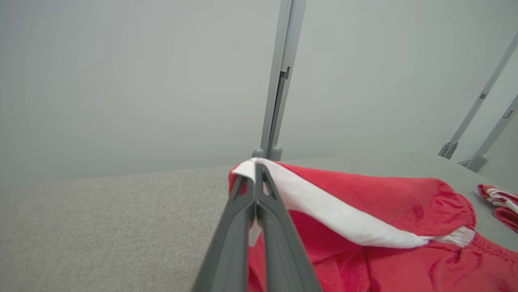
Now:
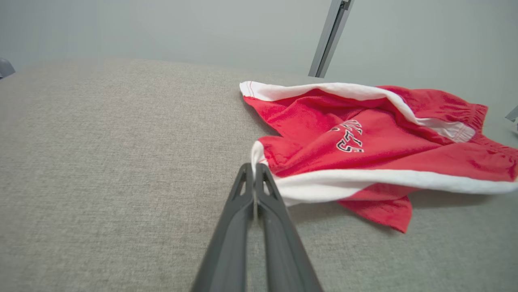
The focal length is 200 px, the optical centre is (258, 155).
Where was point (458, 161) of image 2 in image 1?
out of view
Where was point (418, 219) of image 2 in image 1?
out of view
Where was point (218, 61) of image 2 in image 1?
[156, 143]
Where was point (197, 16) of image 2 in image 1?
[124, 102]
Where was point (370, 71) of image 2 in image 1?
[320, 129]
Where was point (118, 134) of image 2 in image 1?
out of view
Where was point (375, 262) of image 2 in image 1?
out of view
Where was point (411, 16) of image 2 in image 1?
[348, 76]
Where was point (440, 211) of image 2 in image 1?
out of view
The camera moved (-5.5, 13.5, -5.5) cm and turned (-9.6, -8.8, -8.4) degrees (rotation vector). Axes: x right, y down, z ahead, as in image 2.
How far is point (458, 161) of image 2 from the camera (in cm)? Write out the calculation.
Match in image 1: out of view, so can't triangulate
Depth by eye ≈ 17.6 cm
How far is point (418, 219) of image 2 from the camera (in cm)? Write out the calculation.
Match in image 1: out of view, so can't triangulate
Depth by eye ≈ 16.5 cm
